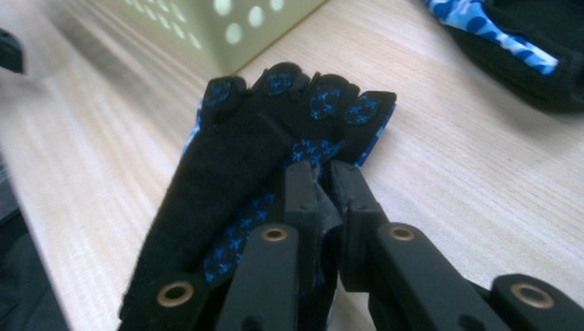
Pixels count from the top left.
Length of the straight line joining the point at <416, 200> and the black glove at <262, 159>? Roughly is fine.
61 millimetres.
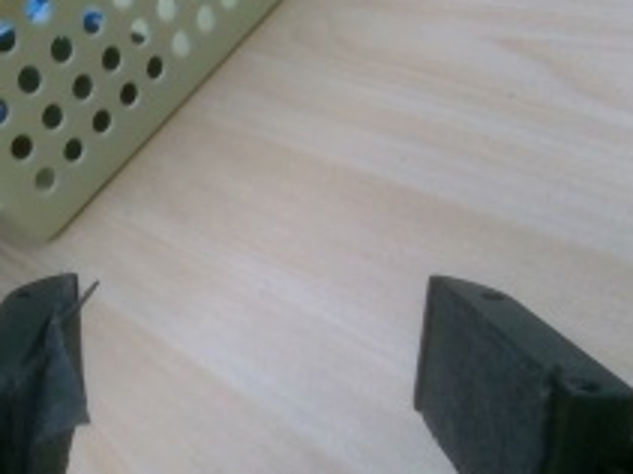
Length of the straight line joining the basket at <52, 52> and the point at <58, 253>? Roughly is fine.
69 millimetres.
